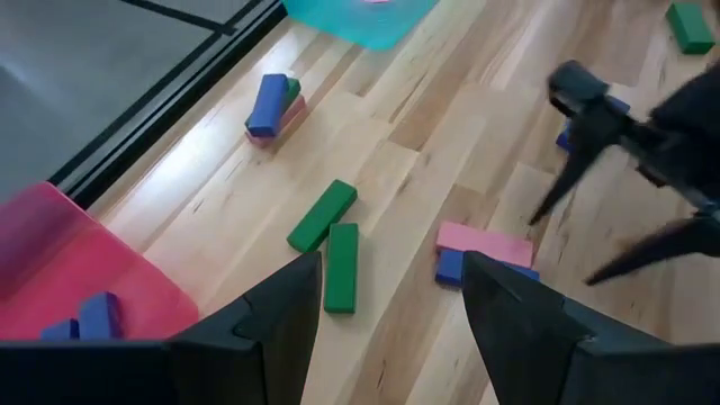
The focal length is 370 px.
From the camera's angle, does the pink block at (509, 249) head right if it's pushed at the green block at (339, 197)?
no
Which side of the small blue block at (63, 331), left or right from the camera's view, is farther from the green block at (339, 197) for a hand to reach in?
left
The pink block at (509, 249) sits toward which compass direction, east or west, if this photo was taken with the camera level and looking south?
west
In standard image coordinates, where y grows downward, which of the green block at (339, 197) or the small blue block at (63, 331) has the smaller y value?
the green block
